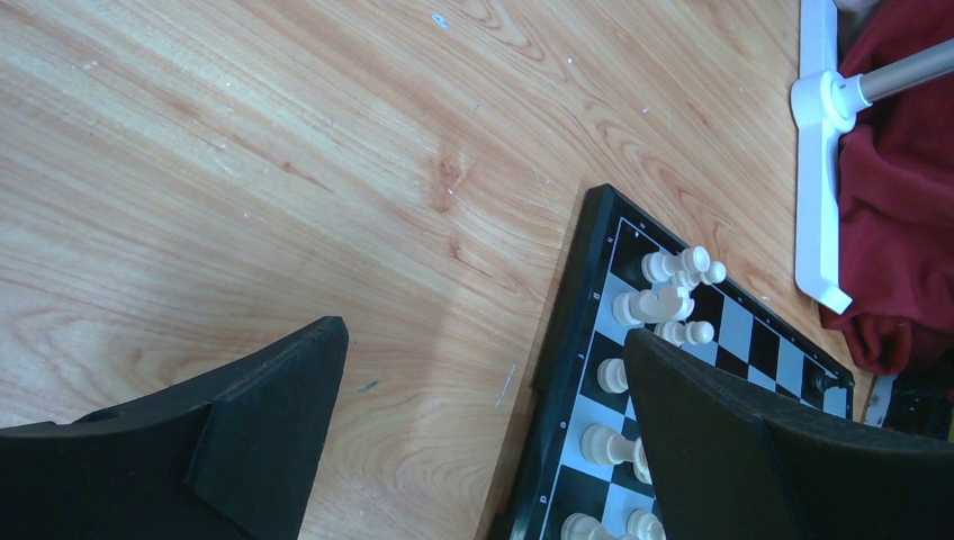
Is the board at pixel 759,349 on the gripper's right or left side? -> Right.
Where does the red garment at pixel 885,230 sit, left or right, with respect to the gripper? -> Right.
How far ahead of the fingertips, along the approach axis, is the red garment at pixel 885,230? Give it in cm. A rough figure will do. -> About 19 cm.
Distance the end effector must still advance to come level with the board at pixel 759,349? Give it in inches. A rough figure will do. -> About 3 in.
